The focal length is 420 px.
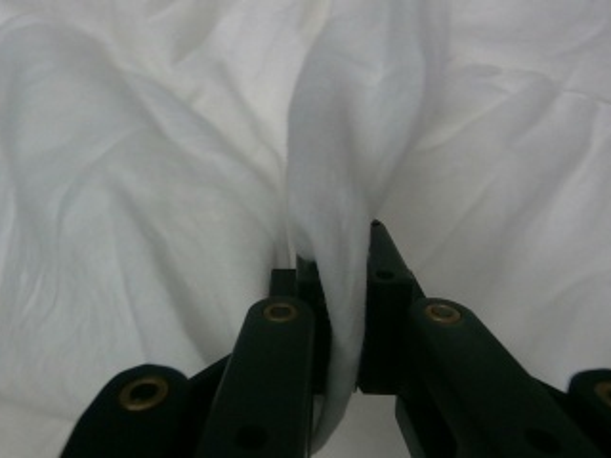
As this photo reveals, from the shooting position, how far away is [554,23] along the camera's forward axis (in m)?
0.221

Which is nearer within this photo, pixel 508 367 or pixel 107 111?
pixel 508 367

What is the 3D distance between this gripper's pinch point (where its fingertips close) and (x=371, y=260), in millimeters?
25

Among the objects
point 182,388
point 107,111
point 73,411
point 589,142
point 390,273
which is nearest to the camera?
point 182,388

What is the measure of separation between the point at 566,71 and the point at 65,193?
0.822 ft

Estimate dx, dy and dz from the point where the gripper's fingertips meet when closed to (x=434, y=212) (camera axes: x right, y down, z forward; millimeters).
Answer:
(49, -15, 65)

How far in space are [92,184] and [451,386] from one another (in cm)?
18.7

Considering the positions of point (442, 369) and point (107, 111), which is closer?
point (442, 369)

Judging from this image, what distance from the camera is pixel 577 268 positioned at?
0.520 ft

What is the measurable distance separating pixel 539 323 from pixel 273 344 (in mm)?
123

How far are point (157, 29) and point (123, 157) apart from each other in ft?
0.349

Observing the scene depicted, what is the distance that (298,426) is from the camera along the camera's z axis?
5.1 centimetres

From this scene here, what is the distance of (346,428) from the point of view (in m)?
0.129

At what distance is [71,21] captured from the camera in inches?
10.66

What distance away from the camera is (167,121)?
0.220 m

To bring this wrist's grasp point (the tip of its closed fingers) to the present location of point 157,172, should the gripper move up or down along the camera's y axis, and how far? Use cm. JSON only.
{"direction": "up", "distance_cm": 3.6}

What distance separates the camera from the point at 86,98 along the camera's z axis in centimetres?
22.7

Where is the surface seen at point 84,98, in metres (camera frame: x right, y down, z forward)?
(-0.123, -0.073, 0.227)

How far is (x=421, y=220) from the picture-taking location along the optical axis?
177 mm

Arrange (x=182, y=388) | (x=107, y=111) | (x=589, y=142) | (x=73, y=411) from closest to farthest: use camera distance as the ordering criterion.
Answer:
(x=182, y=388)
(x=73, y=411)
(x=589, y=142)
(x=107, y=111)

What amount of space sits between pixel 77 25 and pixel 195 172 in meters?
0.160

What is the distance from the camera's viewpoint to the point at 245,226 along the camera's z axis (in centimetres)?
18.1

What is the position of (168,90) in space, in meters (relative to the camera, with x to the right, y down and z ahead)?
(-0.078, -0.079, 0.235)

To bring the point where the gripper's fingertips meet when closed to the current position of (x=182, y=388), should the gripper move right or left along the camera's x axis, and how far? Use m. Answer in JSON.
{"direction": "left", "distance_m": 0.024}

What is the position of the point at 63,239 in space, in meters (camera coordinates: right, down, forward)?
(-0.109, 0.005, 0.183)

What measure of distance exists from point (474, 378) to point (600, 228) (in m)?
0.142

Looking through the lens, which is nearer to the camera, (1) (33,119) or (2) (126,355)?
(2) (126,355)
